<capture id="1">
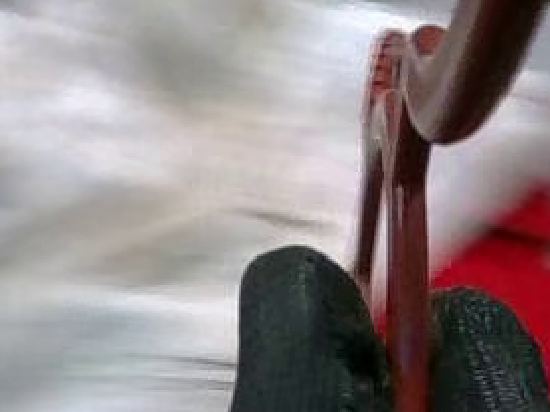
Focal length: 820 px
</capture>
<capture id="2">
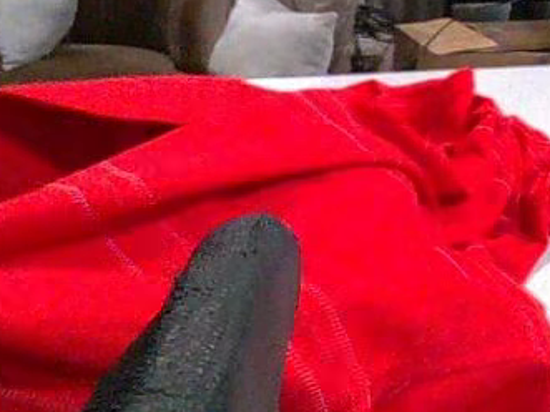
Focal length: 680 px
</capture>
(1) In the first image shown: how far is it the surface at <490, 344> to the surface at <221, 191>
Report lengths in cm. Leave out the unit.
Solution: 24.6
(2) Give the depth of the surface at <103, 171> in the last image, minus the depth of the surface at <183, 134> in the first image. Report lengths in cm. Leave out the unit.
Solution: -18.1
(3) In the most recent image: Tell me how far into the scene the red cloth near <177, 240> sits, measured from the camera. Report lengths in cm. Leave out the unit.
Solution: 17.5
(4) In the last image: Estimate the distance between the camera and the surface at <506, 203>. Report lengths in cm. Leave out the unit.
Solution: 34.5
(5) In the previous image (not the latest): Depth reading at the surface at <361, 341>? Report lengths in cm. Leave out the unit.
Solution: 7.4
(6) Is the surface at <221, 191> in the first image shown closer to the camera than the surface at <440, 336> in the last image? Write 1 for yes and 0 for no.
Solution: 0
